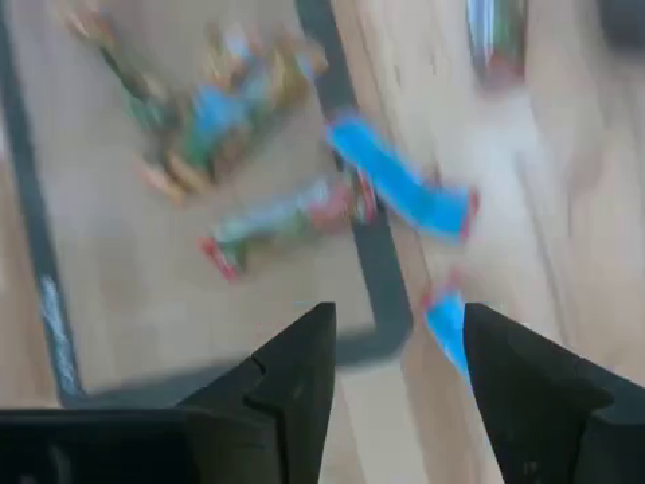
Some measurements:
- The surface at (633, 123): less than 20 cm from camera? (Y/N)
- N
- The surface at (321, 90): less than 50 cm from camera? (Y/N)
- Y
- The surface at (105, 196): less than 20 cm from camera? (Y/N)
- N
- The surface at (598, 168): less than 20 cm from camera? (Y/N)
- N
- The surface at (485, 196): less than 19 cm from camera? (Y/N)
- N
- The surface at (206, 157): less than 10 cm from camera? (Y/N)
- N
